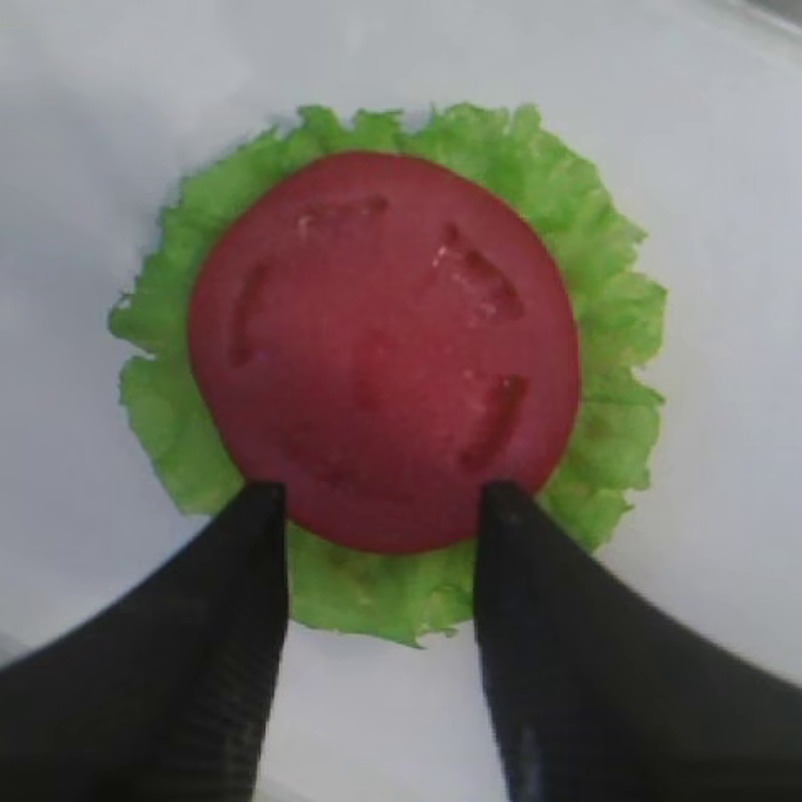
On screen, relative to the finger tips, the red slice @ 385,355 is higher.
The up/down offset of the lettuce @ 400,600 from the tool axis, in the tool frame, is 4cm down.
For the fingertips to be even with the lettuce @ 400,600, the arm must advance 5cm.
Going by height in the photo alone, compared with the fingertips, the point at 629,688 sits lower.
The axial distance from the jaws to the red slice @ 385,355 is 6cm.
